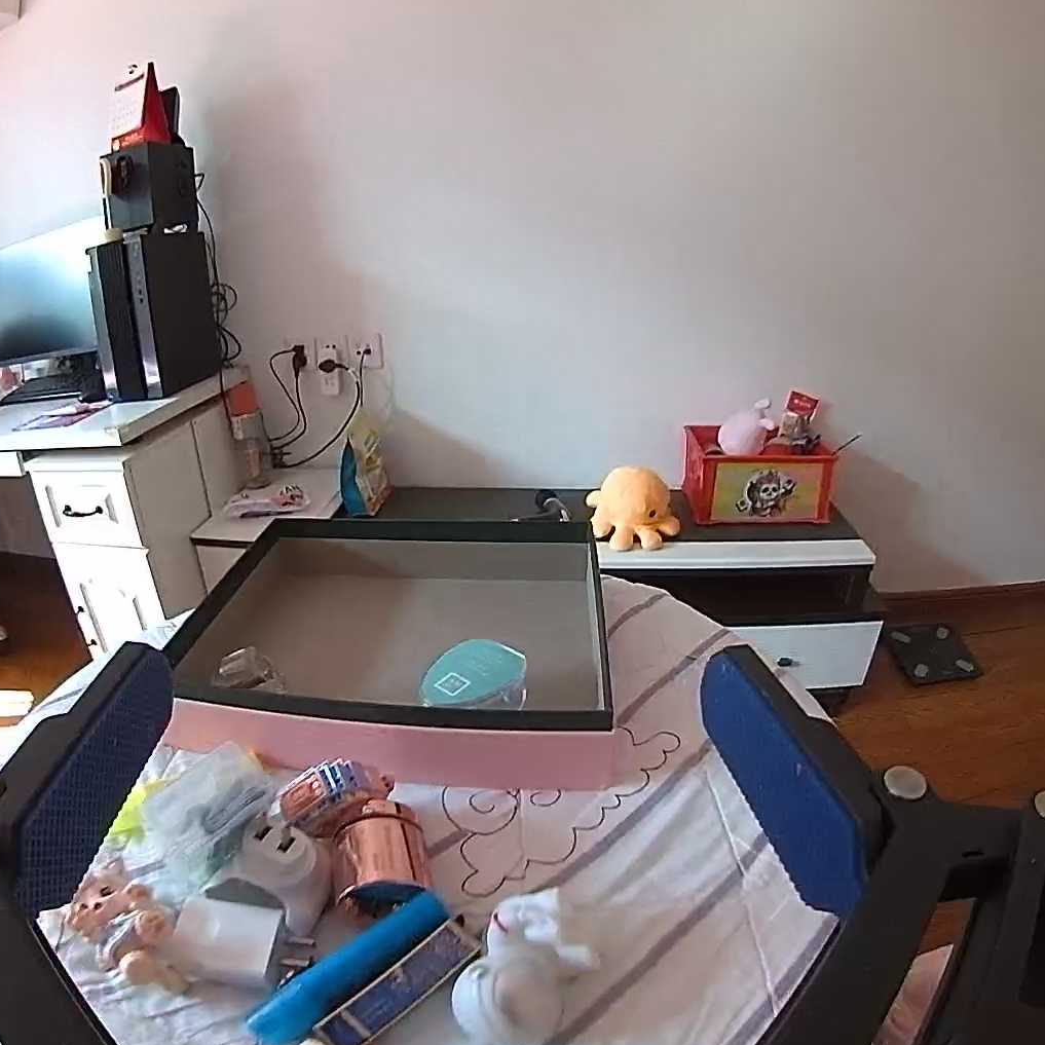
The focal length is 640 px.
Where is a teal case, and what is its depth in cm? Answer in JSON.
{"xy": [476, 673], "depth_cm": 36.8}
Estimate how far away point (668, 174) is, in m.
1.257
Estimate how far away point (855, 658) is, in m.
1.120
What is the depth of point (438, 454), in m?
1.585
